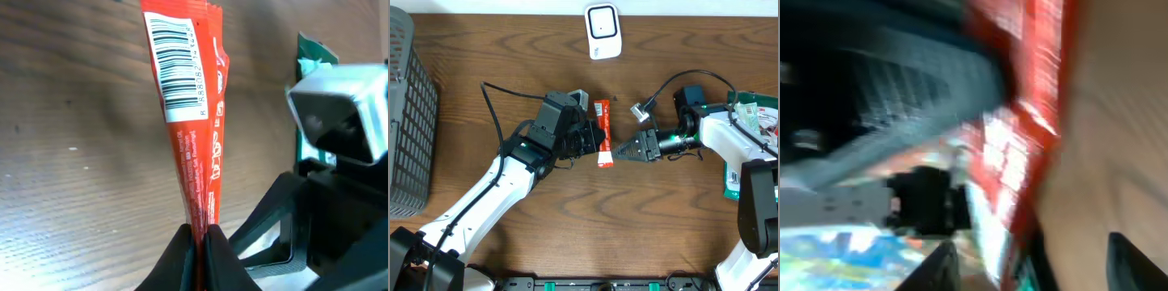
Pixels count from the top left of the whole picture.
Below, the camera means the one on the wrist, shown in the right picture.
Estimate the sideways and vertical offset of the blurred red packet at column 1026, row 63 from the gripper's line of sight.
A. right: 0.0in and up: 2.1in
B. right: 0.0in and down: 2.1in
Answer: A.
